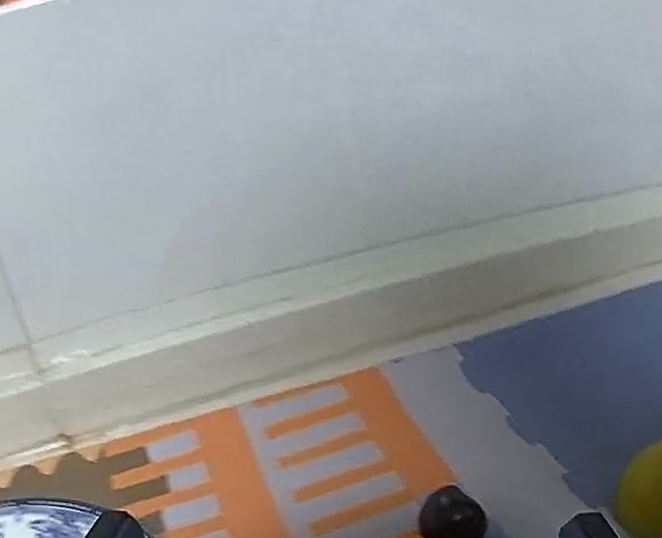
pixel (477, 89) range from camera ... 0.375 m
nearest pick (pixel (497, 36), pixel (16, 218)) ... pixel (16, 218)
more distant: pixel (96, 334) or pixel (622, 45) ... pixel (622, 45)
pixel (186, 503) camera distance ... 0.291 m
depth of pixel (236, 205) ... 0.351 m
